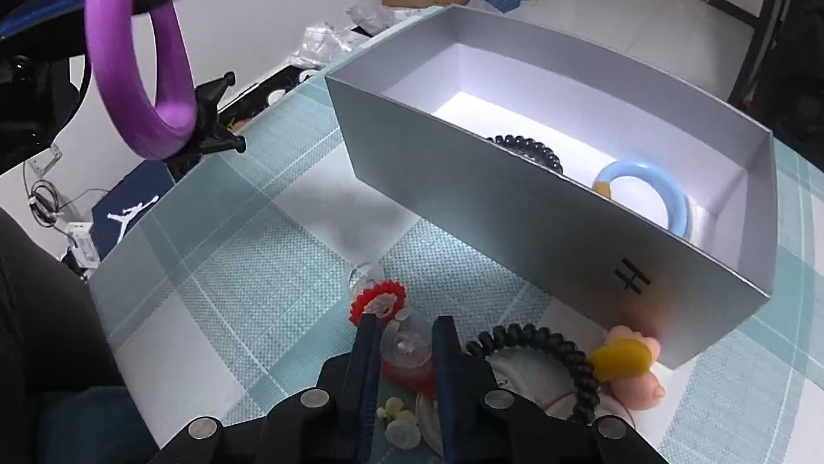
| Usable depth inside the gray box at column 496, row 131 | 5.6 cm |
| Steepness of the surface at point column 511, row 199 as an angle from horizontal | 90° |
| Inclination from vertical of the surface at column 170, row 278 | 90° |
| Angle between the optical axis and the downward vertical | 36° |
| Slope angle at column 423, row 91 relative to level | 88° |
